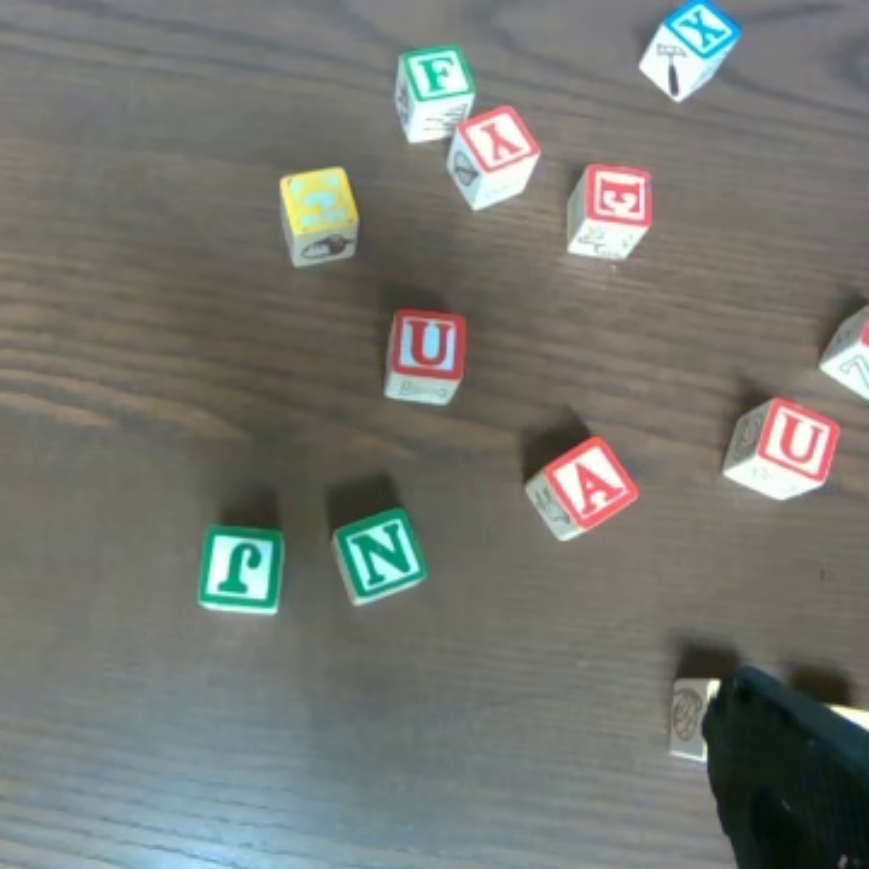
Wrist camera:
To be level with the yellow-faced cube at (x=317, y=191), the gripper must still advance 29.1 centimeters.
In the plane normal to the approach direction, the tool must move to align with the yellow-faced cube at (x=317, y=191) by 1.0 centimeters to the left and 1.6 centimeters up.
Distance from the claw tips to the red-faced cube at (x=580, y=491) is estimated at 24.1 centimeters.
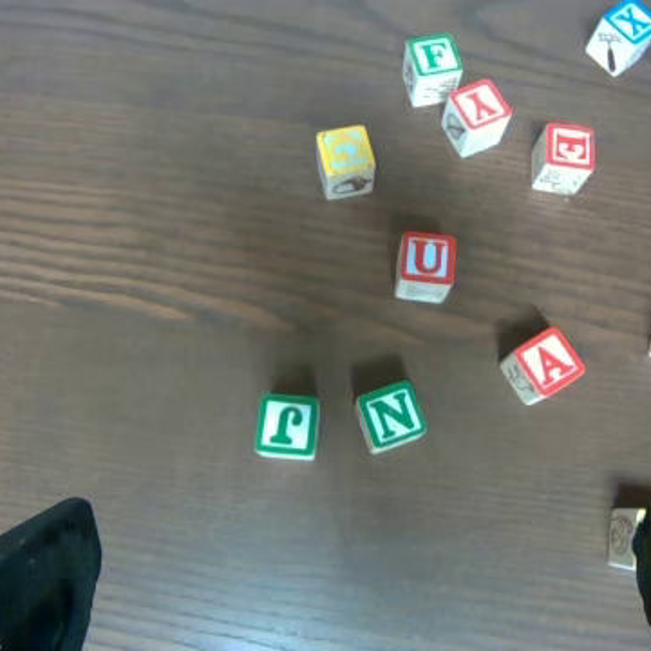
To be level with the yellow-faced cube at (x=344, y=143), the gripper must still advance 29.2 centimeters.
In the plane normal to the approach direction, the tool must move to align with the yellow-faced cube at (x=344, y=143) by 1.1 centimeters to the left and 1.6 centimeters up.
Distance from the claw tips to the green-lettered cube at (x=288, y=416) is estimated at 21.1 centimeters.
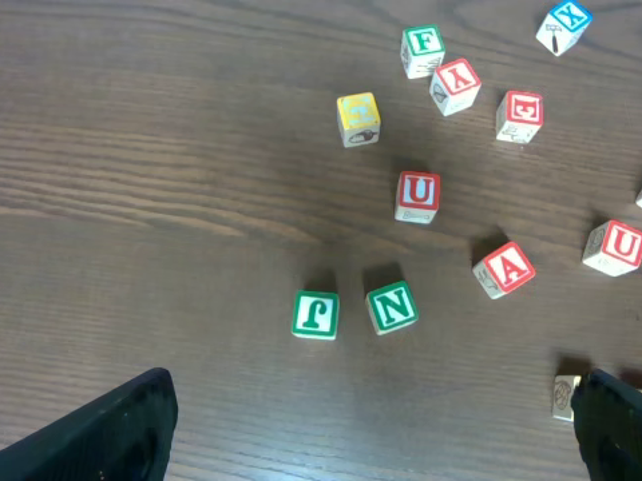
To be level with the red-faced cube at (x=503, y=271), the gripper must still advance 20.3 centimeters.
Distance from the claw tips to the green-lettered cube at (x=316, y=307) is estimated at 21.0 centimeters.
